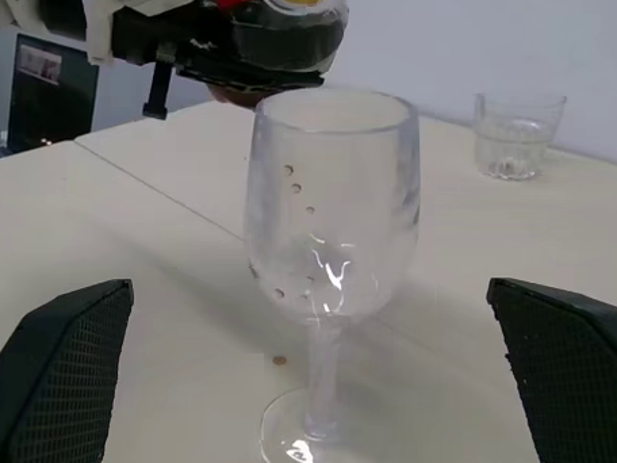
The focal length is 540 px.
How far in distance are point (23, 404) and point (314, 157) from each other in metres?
0.13

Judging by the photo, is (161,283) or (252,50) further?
(161,283)

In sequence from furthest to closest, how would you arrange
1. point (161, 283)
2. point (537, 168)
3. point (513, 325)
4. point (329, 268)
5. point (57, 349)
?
point (537, 168), point (161, 283), point (329, 268), point (513, 325), point (57, 349)

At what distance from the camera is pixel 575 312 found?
0.267 ft

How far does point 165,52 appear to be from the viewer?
23.9 centimetres

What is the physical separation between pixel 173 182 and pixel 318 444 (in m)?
0.35

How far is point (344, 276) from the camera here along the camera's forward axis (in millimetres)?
196

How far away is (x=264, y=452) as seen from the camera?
0.27m

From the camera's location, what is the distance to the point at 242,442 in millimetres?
274

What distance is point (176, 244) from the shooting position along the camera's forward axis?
0.44 metres

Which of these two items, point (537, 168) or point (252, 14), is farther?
point (537, 168)

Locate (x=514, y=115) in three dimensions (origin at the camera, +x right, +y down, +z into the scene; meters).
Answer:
(0.201, -0.113, 0.540)

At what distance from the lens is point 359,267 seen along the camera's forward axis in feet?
0.64

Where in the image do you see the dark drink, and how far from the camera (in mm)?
[283, 38], 224 mm

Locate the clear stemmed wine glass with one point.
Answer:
(334,233)

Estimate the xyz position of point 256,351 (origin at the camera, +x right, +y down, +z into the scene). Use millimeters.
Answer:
(-33, 76, 332)

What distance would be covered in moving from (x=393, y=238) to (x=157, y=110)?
0.448 feet

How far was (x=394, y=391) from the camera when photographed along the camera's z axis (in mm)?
307
